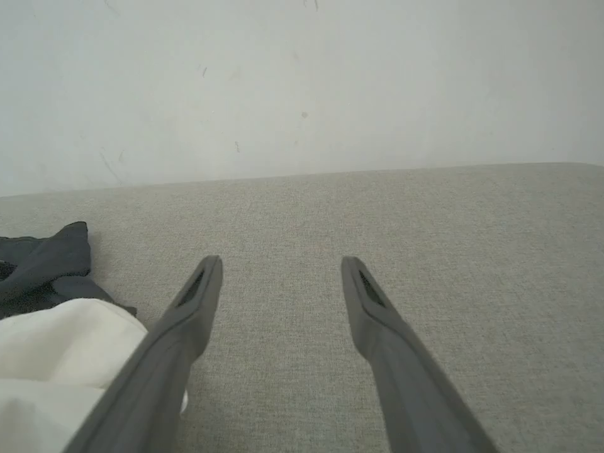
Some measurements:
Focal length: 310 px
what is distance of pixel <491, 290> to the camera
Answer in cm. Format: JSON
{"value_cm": 23.9}
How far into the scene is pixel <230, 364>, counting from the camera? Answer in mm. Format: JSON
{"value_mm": 198}
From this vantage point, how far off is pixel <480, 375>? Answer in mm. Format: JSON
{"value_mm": 187}
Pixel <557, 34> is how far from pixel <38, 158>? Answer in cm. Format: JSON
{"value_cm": 92.2}
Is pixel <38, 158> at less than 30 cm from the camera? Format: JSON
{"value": false}
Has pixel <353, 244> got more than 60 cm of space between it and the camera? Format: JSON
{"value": false}
